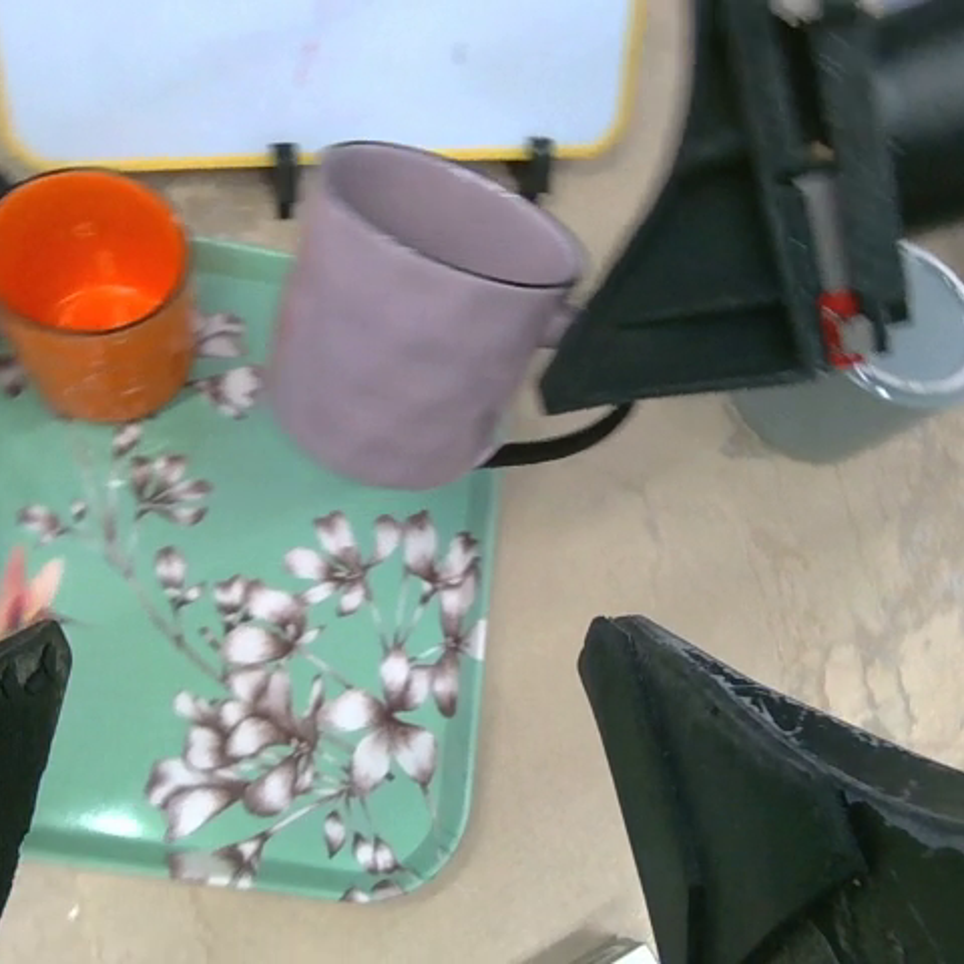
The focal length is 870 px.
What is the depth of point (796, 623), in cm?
44.3
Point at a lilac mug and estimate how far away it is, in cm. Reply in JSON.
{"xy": [438, 266], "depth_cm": 23.2}
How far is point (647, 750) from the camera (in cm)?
13.4
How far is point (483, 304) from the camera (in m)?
0.238
